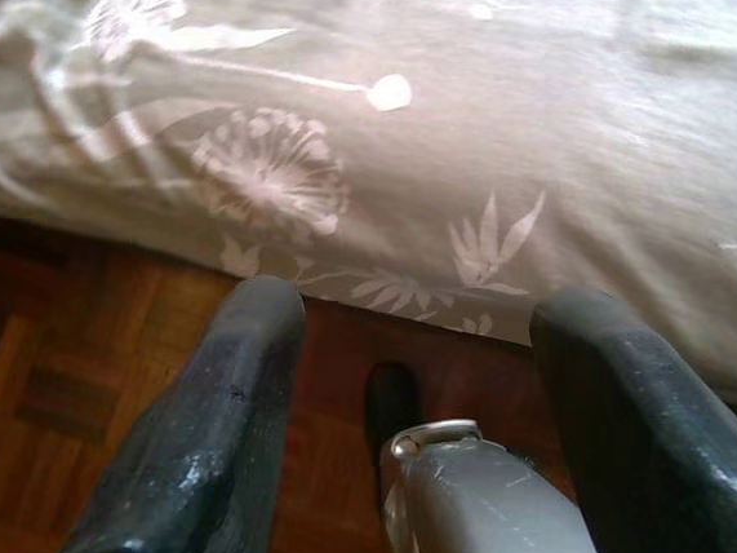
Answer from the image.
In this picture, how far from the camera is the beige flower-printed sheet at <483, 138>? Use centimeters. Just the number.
27.0

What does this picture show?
It shows a pale fabric with a plant print above a brown wooden floor, with two dark gripper fingers and a scuffed grey part in the foreground.

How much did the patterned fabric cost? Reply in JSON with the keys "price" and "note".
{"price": null, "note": "The price can't be told from the photo."}

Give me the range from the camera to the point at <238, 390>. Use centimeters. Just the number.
6.4

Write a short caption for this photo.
A gripper reaches toward the edge of a floral-printed cloth.

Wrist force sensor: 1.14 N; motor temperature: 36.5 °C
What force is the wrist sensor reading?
1.14 N

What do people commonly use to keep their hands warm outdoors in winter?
Gloves or mittens

